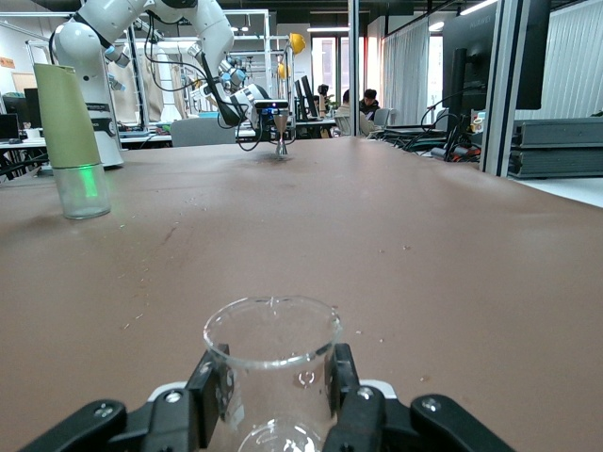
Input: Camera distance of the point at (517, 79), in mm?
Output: Around 667 millimetres.
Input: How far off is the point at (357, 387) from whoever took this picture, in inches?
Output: 4.7 inches, roughly.
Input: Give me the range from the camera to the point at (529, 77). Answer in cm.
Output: Estimated at 99.2 centimetres.
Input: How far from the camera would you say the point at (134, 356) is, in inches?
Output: Roughly 9.8 inches from the viewpoint.
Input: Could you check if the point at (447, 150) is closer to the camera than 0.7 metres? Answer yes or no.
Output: no
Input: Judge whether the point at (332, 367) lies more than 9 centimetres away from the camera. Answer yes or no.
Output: yes
